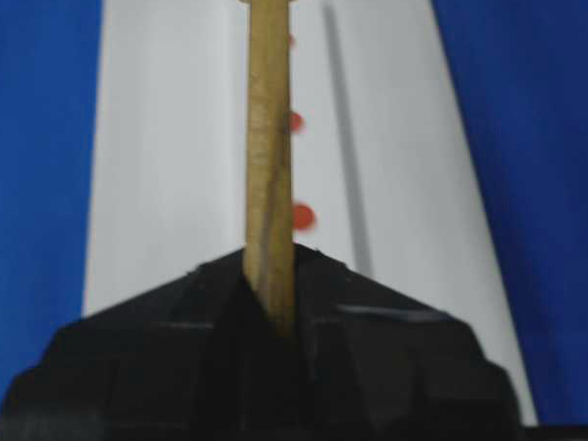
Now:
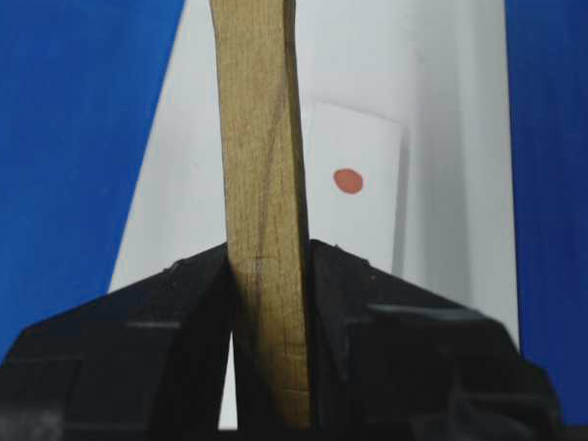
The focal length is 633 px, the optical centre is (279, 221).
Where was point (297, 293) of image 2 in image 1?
moved
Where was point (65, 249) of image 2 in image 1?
[67, 145]
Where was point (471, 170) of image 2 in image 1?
[405, 26]
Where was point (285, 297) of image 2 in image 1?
moved
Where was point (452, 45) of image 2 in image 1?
out of view
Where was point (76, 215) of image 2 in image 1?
[70, 119]
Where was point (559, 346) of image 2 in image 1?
[510, 147]
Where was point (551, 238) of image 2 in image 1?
[487, 66]
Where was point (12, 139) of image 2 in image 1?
[6, 72]
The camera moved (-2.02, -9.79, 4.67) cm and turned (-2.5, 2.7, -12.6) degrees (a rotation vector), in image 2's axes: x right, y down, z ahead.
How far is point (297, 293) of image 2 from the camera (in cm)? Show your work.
Same point in image 1: it moved, so can't triangulate
Depth: about 12.8 cm
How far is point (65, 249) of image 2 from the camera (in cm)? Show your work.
Same point in image 1: (67, 145)
Lens distortion: small
Corrected for the turn = (67, 145) rotated by (2.5, -2.7, 12.6) degrees = (57, 67)
Parallax in y = 67 - 249 = -182 px
Pixels from centre = 67 - 221 = -154 px
Depth = (focal length * move down - pixels from centre * move ahead) / parallax = (633 * (-9.79) - (-154) * 4.67) / (-182) = (-6197.07 - (-719.18)) / (-182) = -5477.89 / (-182) = 30.1 cm
